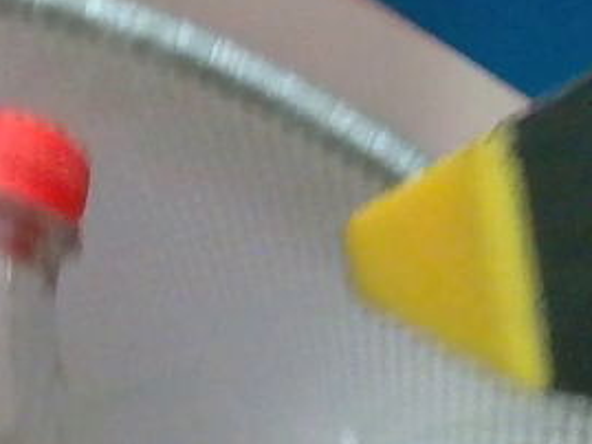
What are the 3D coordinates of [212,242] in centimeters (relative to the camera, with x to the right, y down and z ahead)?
(-1.8, 0.4, 18.0)

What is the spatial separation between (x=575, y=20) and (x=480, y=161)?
41.1 cm

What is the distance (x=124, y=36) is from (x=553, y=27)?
39.2cm

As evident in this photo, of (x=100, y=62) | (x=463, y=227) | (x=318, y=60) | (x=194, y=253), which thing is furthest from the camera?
(x=318, y=60)

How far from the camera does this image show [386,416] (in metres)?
0.180

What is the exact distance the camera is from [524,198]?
0.118 m

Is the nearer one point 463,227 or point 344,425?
point 463,227

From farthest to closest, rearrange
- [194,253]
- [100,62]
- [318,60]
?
[318,60] → [194,253] → [100,62]

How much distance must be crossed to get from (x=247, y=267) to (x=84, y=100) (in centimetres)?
4.8

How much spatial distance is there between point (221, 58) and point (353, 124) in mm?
27

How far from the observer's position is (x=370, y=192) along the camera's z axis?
6.56 inches

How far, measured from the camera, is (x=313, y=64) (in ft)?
1.889

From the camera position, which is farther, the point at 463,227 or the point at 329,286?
the point at 329,286

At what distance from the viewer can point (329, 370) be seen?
183 millimetres

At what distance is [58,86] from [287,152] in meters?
0.046

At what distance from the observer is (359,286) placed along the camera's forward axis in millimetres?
144

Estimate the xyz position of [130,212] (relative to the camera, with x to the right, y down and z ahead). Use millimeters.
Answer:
(-35, -2, 179)

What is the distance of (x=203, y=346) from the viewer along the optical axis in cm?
19.3

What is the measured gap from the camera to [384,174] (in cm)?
16.5

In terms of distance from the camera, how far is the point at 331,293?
177mm

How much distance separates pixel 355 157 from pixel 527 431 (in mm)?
60

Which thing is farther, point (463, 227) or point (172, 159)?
point (172, 159)

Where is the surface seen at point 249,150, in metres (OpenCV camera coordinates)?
(-0.009, -0.014, 0.170)
